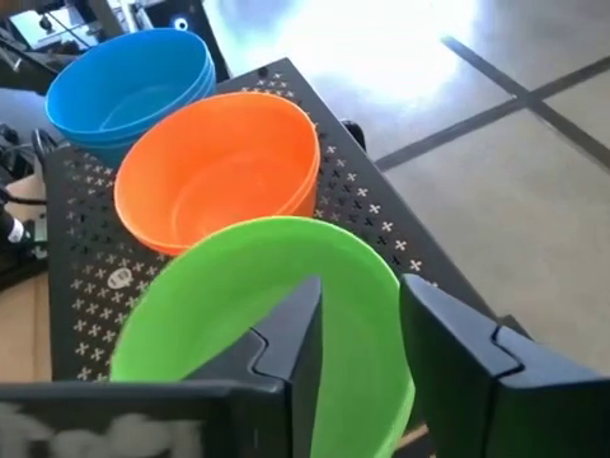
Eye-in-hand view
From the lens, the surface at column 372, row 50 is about 215 cm away.
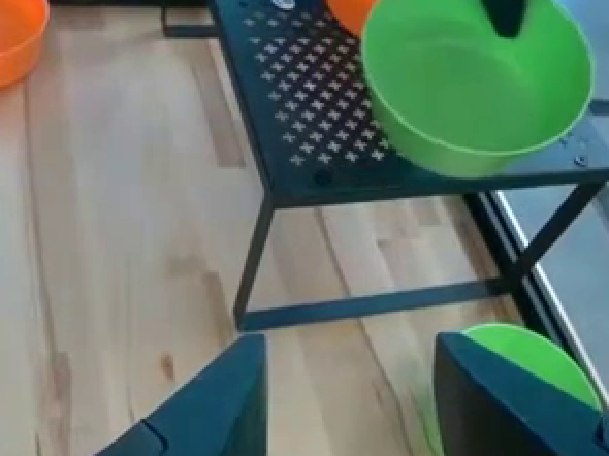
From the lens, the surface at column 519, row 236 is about 55 cm away.
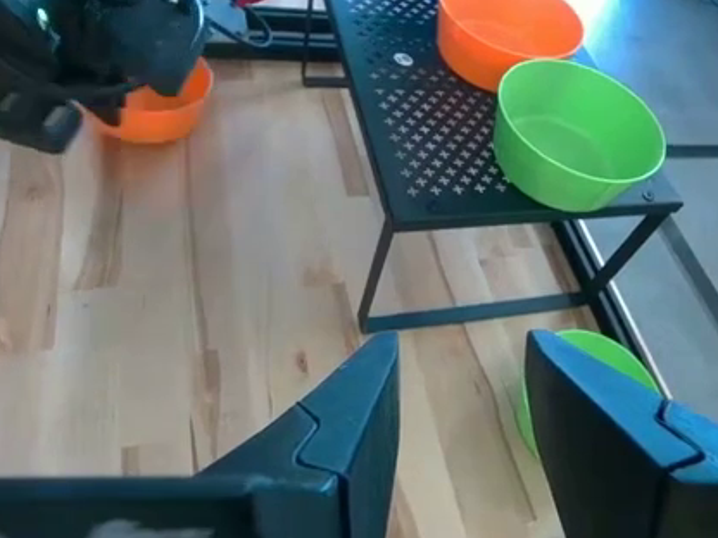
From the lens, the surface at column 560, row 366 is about 9 cm away.
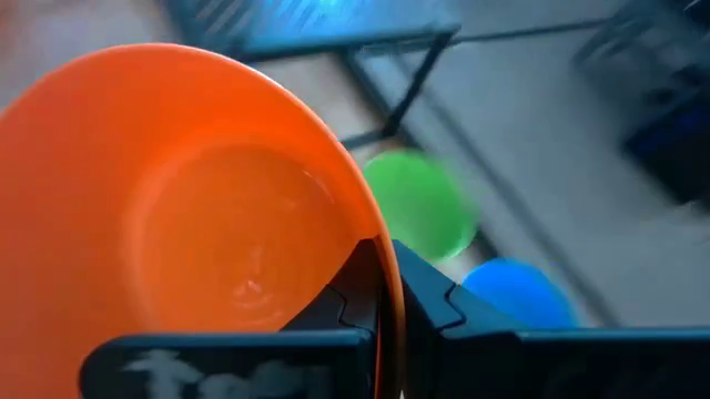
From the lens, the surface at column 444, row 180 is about 37 cm away.
